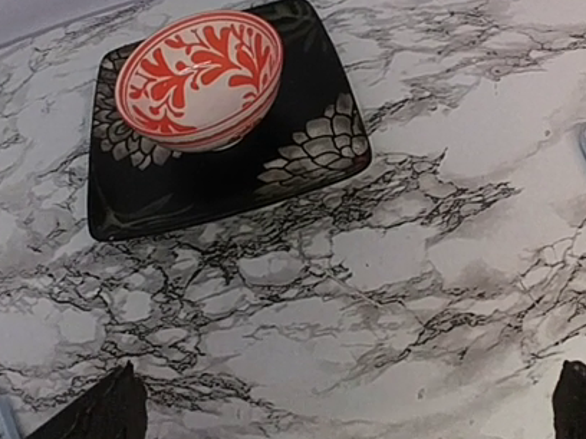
Question: Horizontally in the frame, is the hand to the right or left of the black plate near (x=310, y=142)?
Options: right | left
Answer: right

Question: is the red-and-white patterned bowl near (x=198, y=82) on the left or right of the robot's hand in this shot?
Options: left | right
Answer: left

